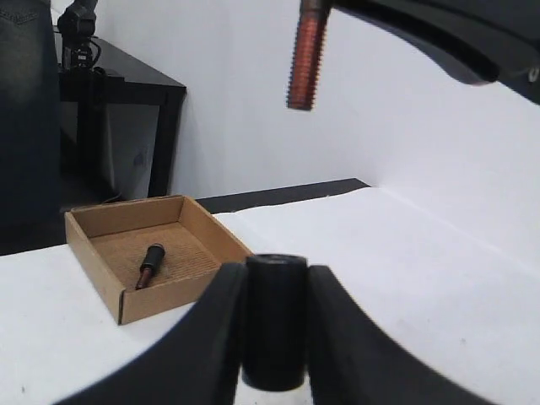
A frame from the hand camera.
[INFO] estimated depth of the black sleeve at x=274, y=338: 11 centimetres
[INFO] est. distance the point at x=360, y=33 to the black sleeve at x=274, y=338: 88 centimetres
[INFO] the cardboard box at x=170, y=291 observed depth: 41 centimetres
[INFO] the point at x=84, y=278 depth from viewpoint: 43 centimetres
